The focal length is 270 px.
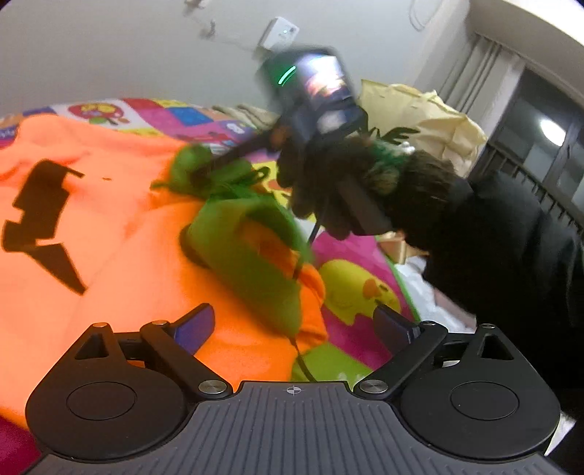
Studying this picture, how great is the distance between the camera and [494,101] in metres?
2.001

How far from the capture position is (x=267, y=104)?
1102 millimetres

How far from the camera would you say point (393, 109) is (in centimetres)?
77.7

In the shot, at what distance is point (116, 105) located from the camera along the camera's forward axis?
1.430ft

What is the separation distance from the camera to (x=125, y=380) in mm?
55

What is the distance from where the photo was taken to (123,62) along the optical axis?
597 mm

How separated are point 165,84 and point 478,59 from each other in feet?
9.952

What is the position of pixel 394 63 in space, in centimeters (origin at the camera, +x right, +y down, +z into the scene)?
(61.9, -113.2, 138.3)

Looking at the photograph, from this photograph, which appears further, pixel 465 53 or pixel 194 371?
pixel 465 53

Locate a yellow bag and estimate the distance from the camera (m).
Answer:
(420, 113), 0.686 m

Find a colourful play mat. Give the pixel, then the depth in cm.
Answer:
(350, 289), 29.7 cm

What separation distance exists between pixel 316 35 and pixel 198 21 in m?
0.549

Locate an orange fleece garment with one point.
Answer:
(120,234)

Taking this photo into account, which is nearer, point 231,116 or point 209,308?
point 209,308

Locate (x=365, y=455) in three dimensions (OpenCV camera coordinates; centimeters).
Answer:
(1.3, 4.1, 4.0)

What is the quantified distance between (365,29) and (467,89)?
1839 millimetres

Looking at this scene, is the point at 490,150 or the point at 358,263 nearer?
the point at 358,263

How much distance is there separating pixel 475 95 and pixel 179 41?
281.9 cm

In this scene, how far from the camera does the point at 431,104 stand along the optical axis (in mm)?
675

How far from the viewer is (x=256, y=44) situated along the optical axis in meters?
0.855
